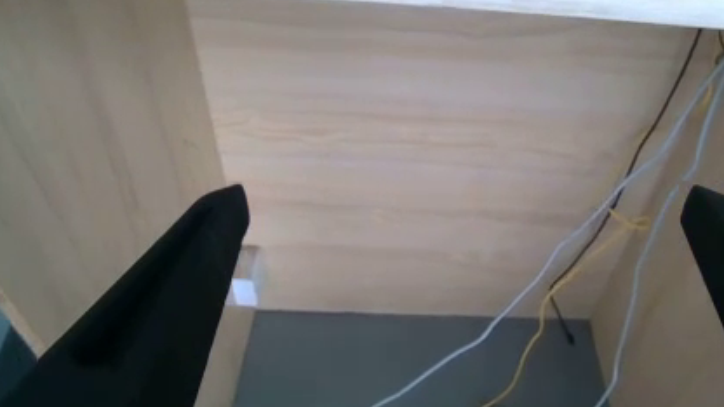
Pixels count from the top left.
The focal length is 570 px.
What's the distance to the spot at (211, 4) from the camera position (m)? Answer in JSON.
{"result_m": 0.757}

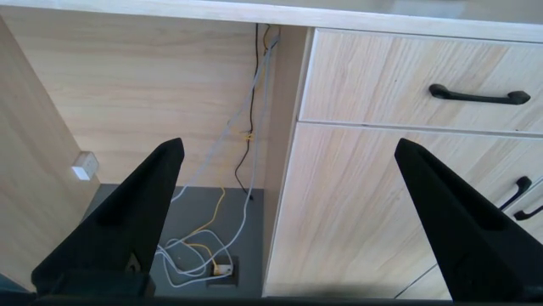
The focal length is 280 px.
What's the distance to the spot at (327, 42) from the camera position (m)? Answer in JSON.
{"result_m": 0.298}

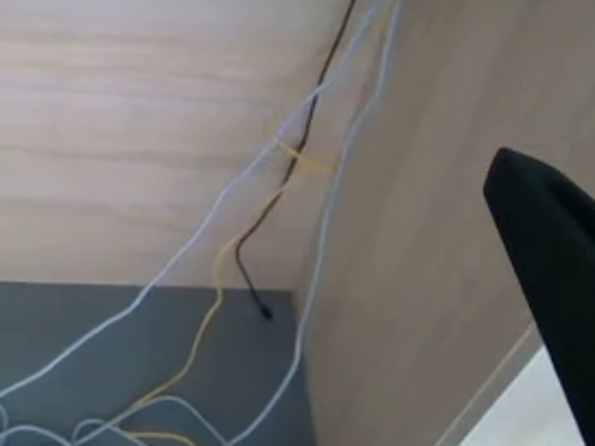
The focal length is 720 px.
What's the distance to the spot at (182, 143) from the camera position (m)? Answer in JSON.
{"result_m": 1.004}

